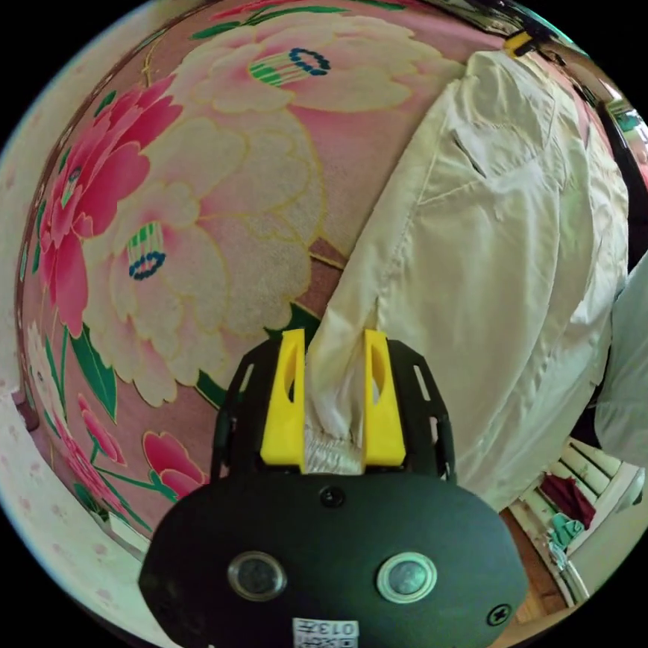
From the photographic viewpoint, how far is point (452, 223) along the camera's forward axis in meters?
0.15

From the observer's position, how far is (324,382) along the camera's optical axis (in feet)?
0.57

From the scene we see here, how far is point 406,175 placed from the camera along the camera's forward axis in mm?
146

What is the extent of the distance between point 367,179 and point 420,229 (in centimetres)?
6.9

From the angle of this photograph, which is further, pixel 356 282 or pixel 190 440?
pixel 190 440

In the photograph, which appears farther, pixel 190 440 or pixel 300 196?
pixel 190 440

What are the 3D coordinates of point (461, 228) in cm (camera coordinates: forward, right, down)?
(14.6, 11.6, -8.3)

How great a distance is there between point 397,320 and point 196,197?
0.24m

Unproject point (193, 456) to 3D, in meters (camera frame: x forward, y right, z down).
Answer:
(0.230, -0.190, 0.185)

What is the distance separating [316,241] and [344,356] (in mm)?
102

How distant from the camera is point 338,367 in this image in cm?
17.1

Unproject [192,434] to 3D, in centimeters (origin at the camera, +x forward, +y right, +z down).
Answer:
(22.3, -17.6, 14.2)

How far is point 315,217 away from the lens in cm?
17.6

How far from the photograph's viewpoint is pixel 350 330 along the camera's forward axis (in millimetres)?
165

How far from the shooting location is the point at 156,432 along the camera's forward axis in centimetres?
23.2

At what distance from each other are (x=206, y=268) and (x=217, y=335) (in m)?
0.07

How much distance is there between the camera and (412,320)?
6.56 inches

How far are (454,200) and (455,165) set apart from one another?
0.04m

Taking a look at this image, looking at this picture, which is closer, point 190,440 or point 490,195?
point 490,195

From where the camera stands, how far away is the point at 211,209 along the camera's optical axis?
181mm

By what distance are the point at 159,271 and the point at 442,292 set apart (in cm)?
29.0
